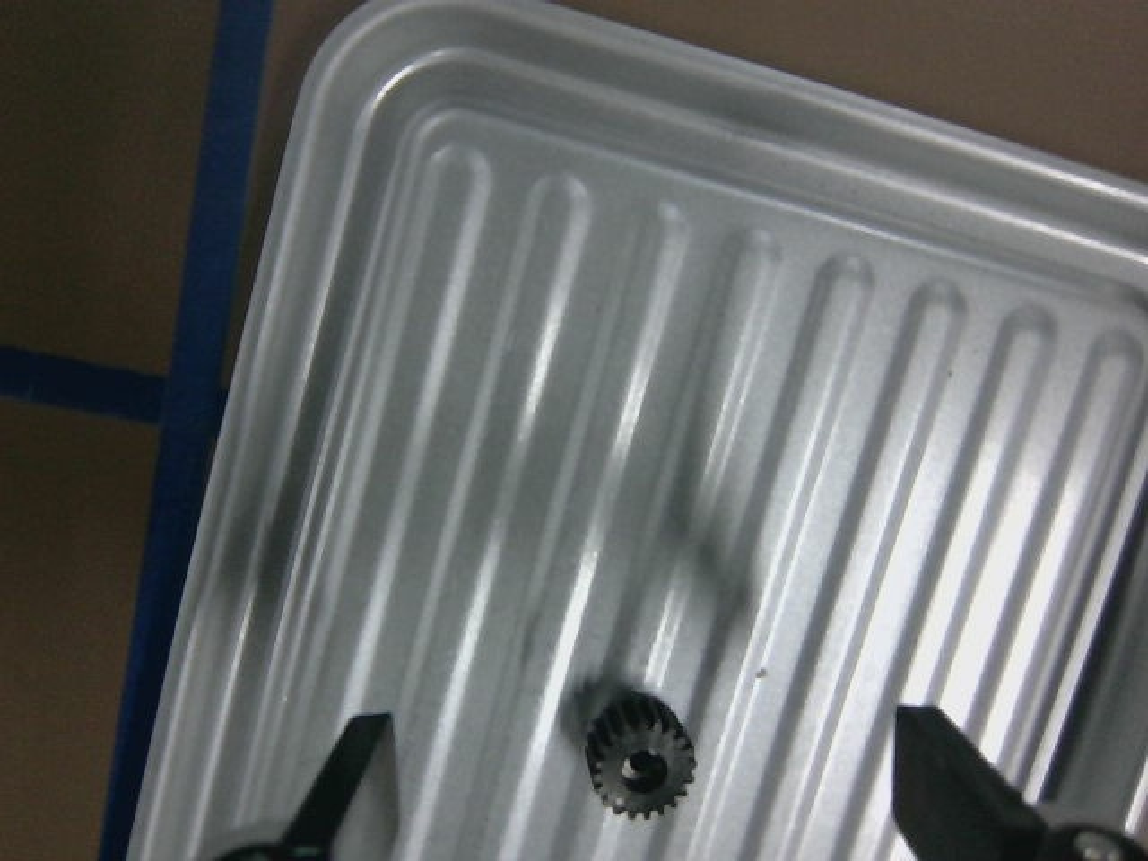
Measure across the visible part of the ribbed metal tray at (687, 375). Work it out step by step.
Actual span: about 19.2 cm
Edges: (228, 406), (1104, 599)
Span in the image = sqrt((1104 - 228)^2 + (599 - 406)^2) = 897 px
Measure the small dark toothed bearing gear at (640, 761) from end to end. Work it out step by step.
Actual span: about 2.2 cm
Edges: (609, 706), (666, 806)
Span in the image = sqrt((666 - 609)^2 + (806 - 706)^2) = 115 px
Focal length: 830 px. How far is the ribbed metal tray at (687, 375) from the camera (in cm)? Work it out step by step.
Depth = focal length * actual span / span in the image = 830 * 19.2 / 897 = 17.8 cm
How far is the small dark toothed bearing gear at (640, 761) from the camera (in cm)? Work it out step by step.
Depth = focal length * actual span / span in the image = 830 * 2.2 / 115 = 15.9 cm
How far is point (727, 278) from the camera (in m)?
0.17
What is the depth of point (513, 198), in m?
0.17
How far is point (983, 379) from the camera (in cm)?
17.7
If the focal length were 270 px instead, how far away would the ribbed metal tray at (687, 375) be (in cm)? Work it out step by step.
Depth = focal length * actual span / span in the image = 270 * 19.2 / 897 = 5.8 cm
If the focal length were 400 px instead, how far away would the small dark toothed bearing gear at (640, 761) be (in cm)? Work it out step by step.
Depth = focal length * actual span / span in the image = 400 * 2.2 / 115 = 7.7 cm
